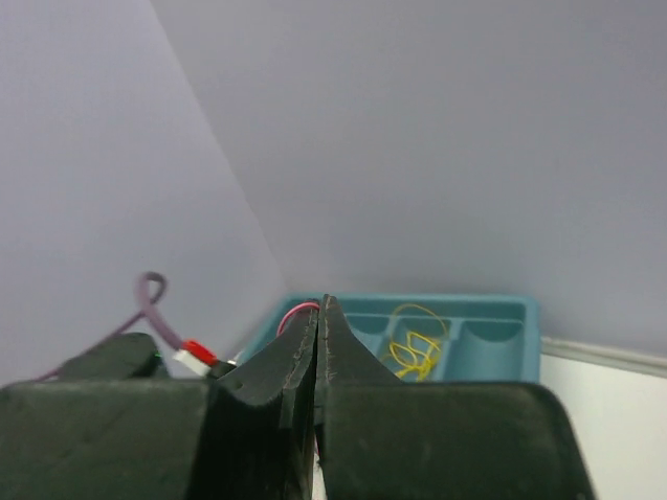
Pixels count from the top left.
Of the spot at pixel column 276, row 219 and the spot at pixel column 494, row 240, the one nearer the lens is the spot at pixel column 494, row 240.
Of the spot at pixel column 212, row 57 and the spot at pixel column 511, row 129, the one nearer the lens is the spot at pixel column 511, row 129.
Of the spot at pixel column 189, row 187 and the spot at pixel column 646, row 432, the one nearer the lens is the spot at pixel column 646, row 432.
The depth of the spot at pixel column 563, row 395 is 24.2 inches.
